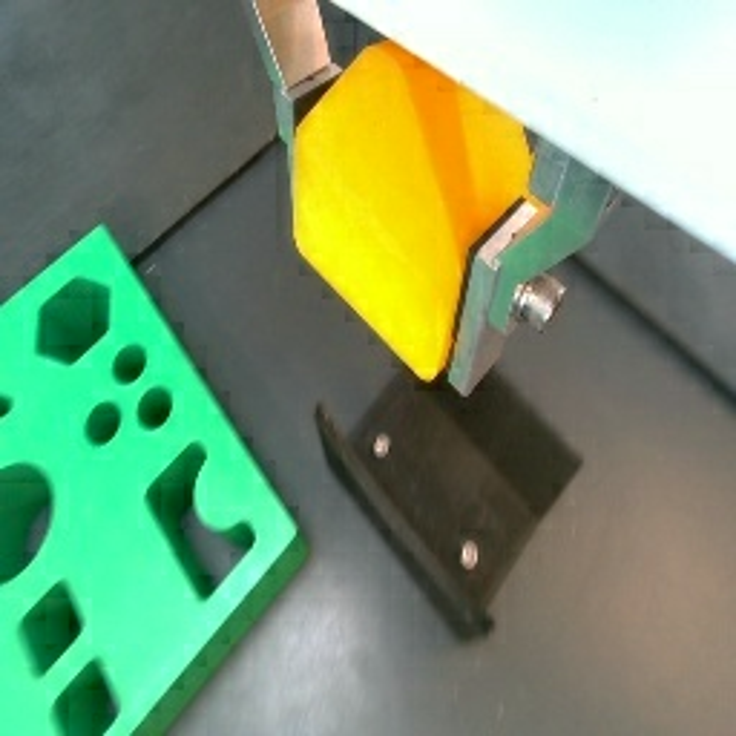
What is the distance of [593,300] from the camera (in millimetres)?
346

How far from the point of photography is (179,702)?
0.821 ft

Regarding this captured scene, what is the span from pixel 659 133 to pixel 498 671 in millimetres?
261

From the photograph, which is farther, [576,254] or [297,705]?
[576,254]

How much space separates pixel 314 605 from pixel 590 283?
0.27 metres

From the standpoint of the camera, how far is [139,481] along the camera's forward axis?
0.851 feet

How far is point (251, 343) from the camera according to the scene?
0.34 m

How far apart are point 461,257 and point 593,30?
0.06m

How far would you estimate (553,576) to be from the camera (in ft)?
0.92

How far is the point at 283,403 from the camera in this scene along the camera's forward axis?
0.33 m

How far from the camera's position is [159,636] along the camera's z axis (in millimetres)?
231

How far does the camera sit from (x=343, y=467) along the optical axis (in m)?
0.26

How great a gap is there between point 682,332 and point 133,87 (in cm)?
43.4

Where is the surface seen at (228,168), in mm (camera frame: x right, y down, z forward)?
(-114, -133, 392)

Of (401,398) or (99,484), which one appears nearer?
(99,484)

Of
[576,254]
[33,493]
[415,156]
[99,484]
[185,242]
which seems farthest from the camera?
[185,242]

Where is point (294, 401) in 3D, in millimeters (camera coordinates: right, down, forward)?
(-47, 16, 327)

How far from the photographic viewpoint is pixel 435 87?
0.12 metres

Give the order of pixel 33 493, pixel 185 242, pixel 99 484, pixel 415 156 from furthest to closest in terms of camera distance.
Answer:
pixel 185 242 → pixel 33 493 → pixel 99 484 → pixel 415 156

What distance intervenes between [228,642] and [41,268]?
10.01 inches

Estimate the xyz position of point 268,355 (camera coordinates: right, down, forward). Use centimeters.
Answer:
(-6.8, -0.9, 34.1)

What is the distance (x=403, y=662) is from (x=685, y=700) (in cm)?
16.0
